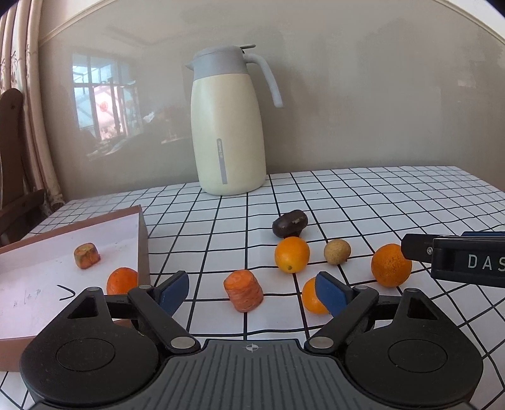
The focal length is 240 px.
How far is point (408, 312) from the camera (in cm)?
6.9
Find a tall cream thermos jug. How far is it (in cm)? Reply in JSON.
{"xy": [228, 145], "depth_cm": 37.1}
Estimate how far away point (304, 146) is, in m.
0.505
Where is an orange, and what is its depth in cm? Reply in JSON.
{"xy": [391, 269], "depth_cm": 16.6}
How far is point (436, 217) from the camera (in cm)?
27.2
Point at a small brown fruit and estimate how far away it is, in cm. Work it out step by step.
Position in the image: (337, 249)
Endpoints: (333, 239), (341, 263)
Span in the image = √((341 − 333)² + (263 − 239)²) = 25 px
Physical span ≈ 2.4 cm
Distance = focal length × physical span ÷ span in the image = 240 × 2.4 ÷ 25 = 23.0 cm
